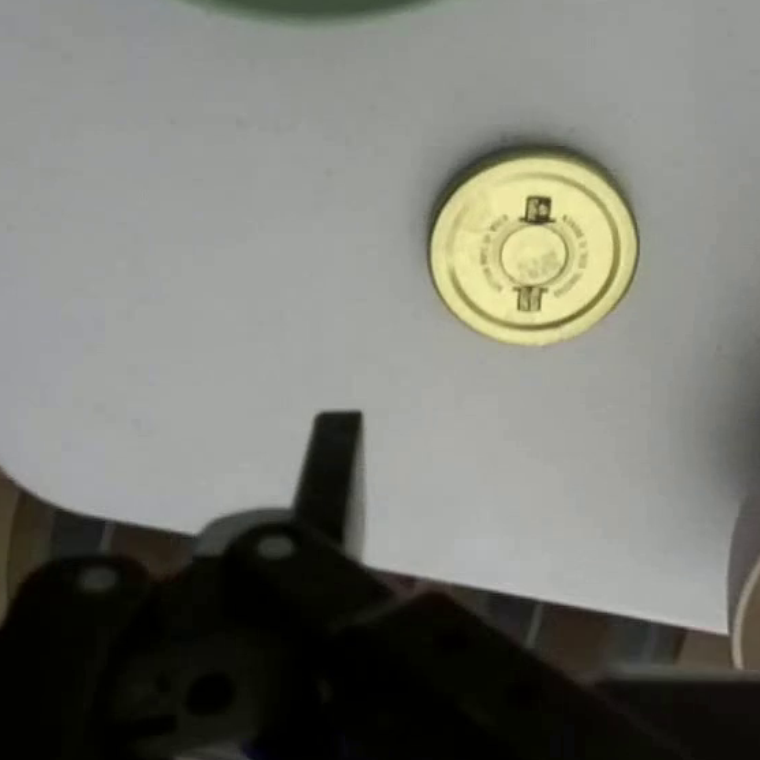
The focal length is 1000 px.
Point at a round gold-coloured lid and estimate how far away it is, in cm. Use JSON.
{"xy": [536, 227], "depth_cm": 31.0}
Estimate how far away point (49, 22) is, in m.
0.289
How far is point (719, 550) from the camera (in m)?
0.386
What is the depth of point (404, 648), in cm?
9.0
